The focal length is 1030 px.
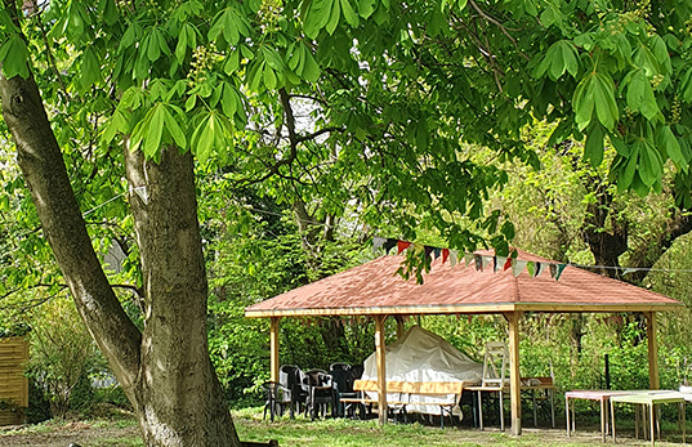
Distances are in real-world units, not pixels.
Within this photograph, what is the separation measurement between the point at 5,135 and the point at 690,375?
15761 millimetres

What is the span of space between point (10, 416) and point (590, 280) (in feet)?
36.7

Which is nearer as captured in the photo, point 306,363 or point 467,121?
point 467,121

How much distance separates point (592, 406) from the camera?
22005mm

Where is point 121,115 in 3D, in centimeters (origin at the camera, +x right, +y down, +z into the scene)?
(-93, -45, 423)

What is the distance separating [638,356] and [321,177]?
44.1ft

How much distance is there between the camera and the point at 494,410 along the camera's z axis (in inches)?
810

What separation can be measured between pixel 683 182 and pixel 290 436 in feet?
40.8

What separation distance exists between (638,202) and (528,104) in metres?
15.8

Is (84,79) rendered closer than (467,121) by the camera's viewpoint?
Yes

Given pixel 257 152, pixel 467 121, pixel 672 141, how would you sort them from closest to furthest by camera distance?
pixel 672 141 → pixel 467 121 → pixel 257 152

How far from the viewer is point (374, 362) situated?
20.3m

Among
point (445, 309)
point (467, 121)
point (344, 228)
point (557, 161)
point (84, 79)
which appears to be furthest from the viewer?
point (344, 228)

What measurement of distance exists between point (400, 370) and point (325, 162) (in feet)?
27.9

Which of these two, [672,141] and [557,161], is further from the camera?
[557,161]

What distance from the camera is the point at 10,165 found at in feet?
58.2

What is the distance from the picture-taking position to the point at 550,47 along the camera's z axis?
4.41 meters

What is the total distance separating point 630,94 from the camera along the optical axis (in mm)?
3906

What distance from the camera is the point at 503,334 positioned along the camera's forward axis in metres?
25.2

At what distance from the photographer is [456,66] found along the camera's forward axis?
301 inches

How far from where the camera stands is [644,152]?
164 inches

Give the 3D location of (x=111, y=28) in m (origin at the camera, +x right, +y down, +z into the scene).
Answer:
(-1.22, -1.01, 5.29)

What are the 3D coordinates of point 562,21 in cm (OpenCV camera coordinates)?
(92, -86, 442)
